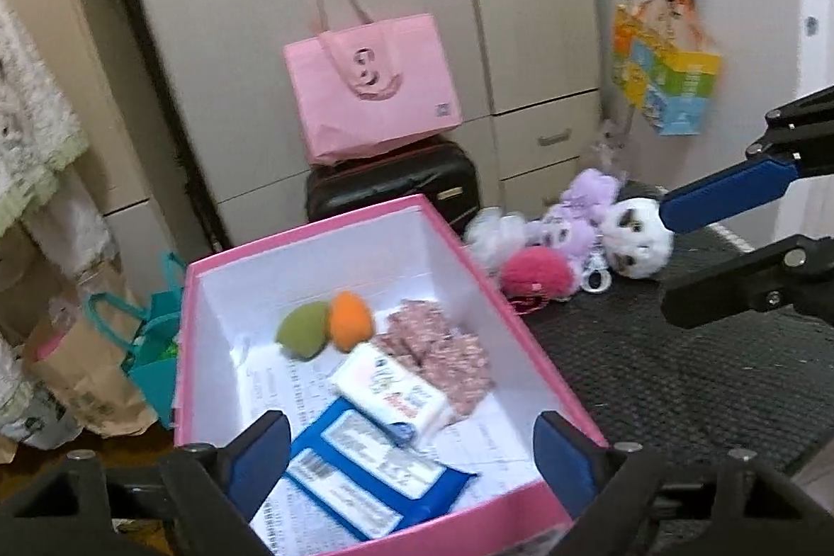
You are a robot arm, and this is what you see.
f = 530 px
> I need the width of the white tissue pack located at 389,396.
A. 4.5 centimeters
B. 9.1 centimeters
A
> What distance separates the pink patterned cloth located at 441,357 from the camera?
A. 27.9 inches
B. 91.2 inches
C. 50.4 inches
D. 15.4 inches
D
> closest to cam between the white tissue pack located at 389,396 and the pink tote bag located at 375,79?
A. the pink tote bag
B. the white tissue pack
B
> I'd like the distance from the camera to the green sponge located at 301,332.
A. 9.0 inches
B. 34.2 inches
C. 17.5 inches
C
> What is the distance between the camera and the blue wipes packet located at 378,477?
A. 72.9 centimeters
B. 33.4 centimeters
B
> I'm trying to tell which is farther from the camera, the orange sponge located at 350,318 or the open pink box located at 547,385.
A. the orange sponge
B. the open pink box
A
